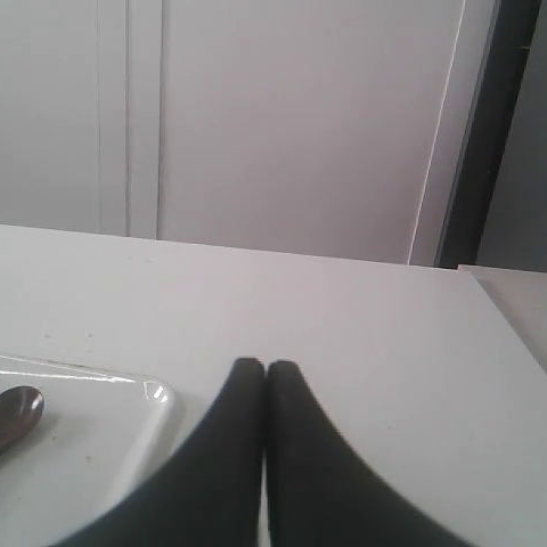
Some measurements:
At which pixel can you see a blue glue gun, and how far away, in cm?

I don't see a blue glue gun.

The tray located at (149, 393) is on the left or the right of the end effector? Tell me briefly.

With the gripper as reference, the tray located at (149, 393) sits to the left.

